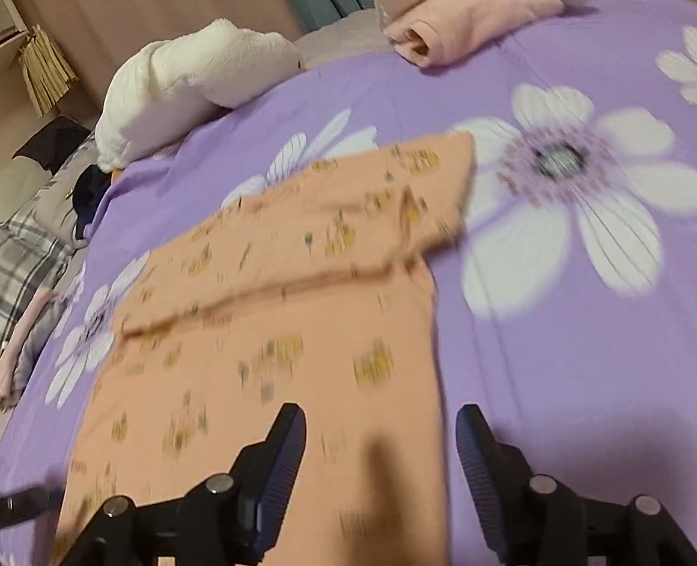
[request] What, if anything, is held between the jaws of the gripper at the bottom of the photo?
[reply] Nothing is held.
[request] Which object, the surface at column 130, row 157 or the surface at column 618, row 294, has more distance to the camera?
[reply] The surface at column 130, row 157.
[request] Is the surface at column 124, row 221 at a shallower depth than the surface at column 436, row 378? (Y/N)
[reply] N.
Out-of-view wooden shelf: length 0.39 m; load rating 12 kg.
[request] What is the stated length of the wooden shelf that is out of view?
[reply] 0.39 m
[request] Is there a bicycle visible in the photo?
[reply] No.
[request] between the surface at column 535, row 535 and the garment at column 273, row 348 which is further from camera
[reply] The garment at column 273, row 348.
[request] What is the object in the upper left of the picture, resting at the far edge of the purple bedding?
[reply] It is a white, fluffy, pillow-like object.
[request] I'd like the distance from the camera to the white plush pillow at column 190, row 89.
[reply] 49.1 centimeters.
